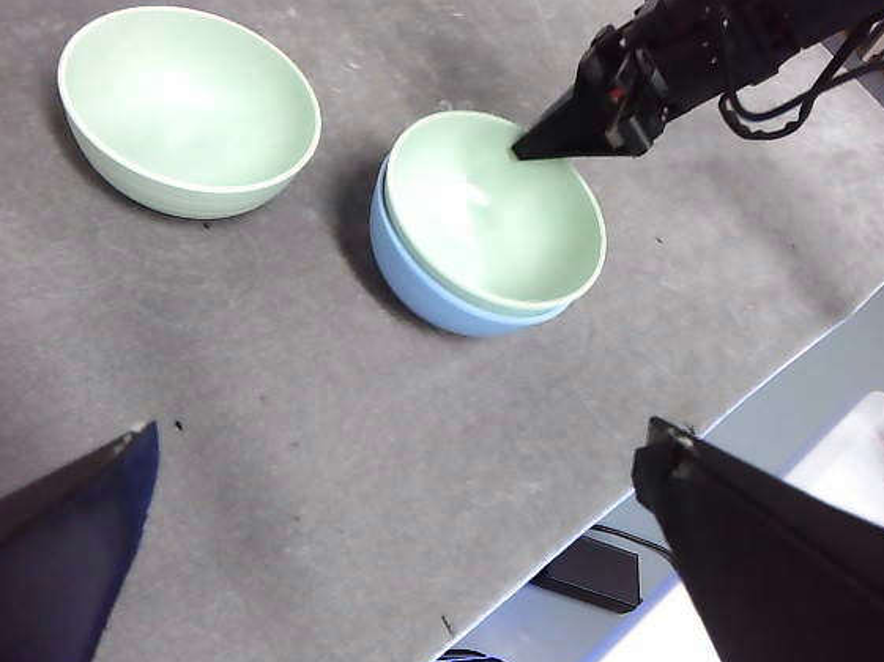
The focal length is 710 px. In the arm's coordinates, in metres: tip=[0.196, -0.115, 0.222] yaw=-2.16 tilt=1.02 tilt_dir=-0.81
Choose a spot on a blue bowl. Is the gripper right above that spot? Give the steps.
Blue bowl: at (424, 295)
Going straight down, the gripper lands at: (225, 656)
Error right in the image ≈ 0.074 m
Error up in the image ≈ 0.172 m
Image right, in the arm's axes = (cos(yaw), sin(yaw)) = (cos(-2.16), sin(-2.16)) = (-0.556, -0.831)
Image up, in the arm's axes = (-sin(yaw), cos(yaw)) = (0.831, -0.556)
Move = error right * image right + error up * image up = 0.074 * (-0.556, -0.831) + 0.172 * (0.831, -0.556) = (0.102, -0.157) m
New position = tip + move = (0.196, -0.115) + (0.102, -0.157) = (0.298, -0.272) m
Distance to move = sqrt(0.102^2 + (-0.157)^2) = 0.187 m
Lined up (within 0.02 m)? 0.187 >= 0.02, so no
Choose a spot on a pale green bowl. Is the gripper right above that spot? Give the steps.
Pale green bowl: at (189, 111)
Going straight down, the gripper lands at: (225, 656)
Error right in the image ≈ -0.067 m
Error up in the image ≈ 0.296 m
Image right, in the arm's axes = (cos(yaw), sin(yaw)) = (cos(-2.16), sin(-2.16)) = (-0.556, -0.831)
Image up, in the arm's axes = (-sin(yaw), cos(yaw)) = (0.831, -0.556)
Move = error right * image right + error up * image up = -0.067 * (-0.556, -0.831) + 0.296 * (0.831, -0.556) = (0.283, -0.109) m
New position = tip + move = (0.196, -0.115) + (0.283, -0.109) = (0.479, -0.224) m
Distance to move = sqrt(0.283^2 + (-0.109)^2) = 0.303 m
Lined up (within 0.02 m)? 0.303 >= 0.02, so no
